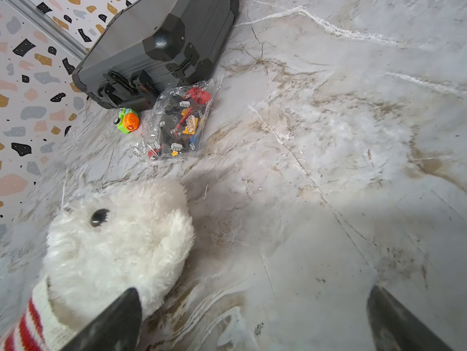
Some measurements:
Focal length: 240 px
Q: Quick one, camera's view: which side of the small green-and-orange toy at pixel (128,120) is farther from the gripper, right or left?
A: left
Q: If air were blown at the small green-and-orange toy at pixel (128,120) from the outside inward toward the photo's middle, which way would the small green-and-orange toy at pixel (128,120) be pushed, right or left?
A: right
